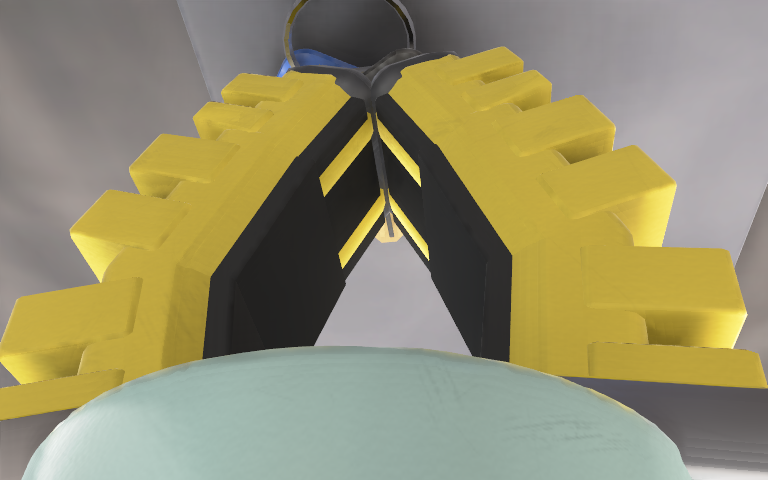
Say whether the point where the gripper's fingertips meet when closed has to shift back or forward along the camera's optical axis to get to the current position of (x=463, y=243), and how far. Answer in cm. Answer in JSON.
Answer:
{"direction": "back", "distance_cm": 3.1}

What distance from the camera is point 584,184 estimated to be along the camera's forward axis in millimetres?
81

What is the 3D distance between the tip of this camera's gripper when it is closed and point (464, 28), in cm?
3.7

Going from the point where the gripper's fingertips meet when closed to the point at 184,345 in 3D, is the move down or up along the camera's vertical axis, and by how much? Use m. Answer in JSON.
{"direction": "down", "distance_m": 0.025}

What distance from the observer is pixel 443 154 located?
0.09 meters

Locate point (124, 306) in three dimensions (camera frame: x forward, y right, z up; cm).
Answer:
(7.6, -3.0, -0.8)

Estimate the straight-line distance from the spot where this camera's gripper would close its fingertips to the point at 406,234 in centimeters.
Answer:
1.4

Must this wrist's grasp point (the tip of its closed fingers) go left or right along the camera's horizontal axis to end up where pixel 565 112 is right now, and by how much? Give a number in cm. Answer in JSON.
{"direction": "right", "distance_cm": 2.6}

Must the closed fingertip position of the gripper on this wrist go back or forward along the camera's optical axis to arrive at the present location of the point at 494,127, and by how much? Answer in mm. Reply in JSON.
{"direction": "back", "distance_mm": 25}

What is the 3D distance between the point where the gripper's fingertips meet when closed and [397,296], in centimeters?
8.0

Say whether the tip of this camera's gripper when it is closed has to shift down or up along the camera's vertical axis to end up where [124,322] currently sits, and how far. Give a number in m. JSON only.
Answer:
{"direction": "down", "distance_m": 0.023}

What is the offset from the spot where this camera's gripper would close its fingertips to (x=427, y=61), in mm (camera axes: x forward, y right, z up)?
(-9, 8, 16)

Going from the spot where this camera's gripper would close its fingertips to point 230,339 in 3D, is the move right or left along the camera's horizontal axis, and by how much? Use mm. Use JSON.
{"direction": "left", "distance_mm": 17}

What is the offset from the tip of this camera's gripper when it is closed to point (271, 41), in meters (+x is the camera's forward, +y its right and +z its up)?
(0.017, -0.023, 0.027)

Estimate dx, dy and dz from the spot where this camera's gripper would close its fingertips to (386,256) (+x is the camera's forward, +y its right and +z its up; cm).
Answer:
(6.2, 0.1, -1.8)

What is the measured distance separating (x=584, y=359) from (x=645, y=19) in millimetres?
92

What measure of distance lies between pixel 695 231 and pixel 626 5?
0.230 ft

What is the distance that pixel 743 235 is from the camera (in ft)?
0.56

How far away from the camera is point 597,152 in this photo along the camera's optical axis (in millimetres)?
91

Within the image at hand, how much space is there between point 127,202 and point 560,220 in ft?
0.19
